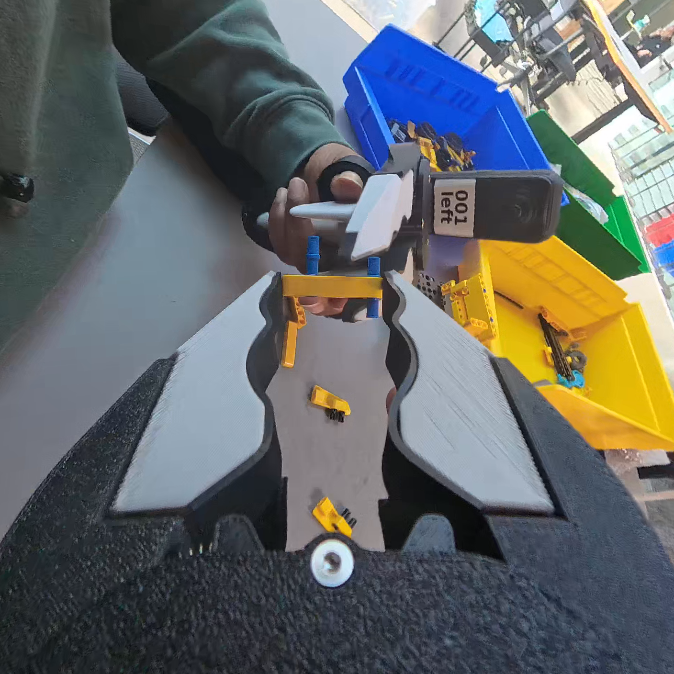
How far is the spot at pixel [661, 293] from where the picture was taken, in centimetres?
392cm, roughly.
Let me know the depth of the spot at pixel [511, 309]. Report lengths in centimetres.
Approximately 55cm.
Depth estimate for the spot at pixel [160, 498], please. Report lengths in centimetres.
6cm, roughly.
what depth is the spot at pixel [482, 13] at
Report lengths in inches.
79in.
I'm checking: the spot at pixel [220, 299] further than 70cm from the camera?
No.
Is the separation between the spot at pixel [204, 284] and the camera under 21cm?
No.
